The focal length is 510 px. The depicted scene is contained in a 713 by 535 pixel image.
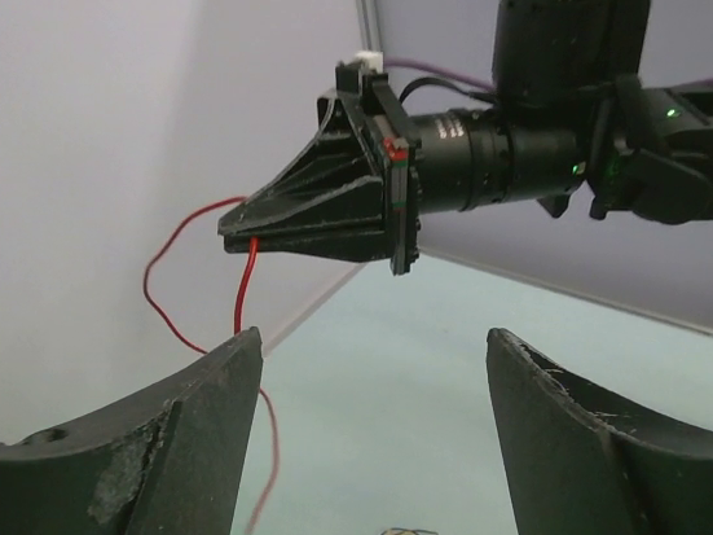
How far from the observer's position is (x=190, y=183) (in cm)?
70.4

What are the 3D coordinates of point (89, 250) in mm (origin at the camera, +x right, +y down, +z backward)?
(-320, -20, -619)

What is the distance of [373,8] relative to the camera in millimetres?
875

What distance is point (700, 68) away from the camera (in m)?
0.63

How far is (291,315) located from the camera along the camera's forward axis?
36.69 inches

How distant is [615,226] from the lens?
0.82 m

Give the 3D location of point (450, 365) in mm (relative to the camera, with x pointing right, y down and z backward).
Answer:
(148, 154, -781)

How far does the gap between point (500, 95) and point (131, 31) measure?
0.50m

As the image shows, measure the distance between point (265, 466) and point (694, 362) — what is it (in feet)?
2.07

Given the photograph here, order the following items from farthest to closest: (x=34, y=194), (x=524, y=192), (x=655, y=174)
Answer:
1. (x=34, y=194)
2. (x=524, y=192)
3. (x=655, y=174)

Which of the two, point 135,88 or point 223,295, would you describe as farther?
point 223,295

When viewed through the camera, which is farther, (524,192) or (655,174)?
(524,192)

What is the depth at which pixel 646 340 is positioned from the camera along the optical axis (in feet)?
2.47

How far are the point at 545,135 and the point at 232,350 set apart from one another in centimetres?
22.0

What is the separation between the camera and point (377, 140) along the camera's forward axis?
0.25 meters

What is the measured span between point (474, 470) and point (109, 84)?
637 millimetres

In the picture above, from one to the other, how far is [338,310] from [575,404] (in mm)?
853

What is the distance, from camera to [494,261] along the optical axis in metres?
1.01

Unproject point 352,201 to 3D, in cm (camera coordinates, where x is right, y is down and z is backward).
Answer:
(-0.2, -3.1, -24.3)

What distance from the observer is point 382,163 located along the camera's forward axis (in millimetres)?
241

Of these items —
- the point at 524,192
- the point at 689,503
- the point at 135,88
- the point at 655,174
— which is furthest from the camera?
the point at 135,88

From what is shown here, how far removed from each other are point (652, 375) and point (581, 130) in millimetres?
568

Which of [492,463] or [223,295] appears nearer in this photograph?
[492,463]
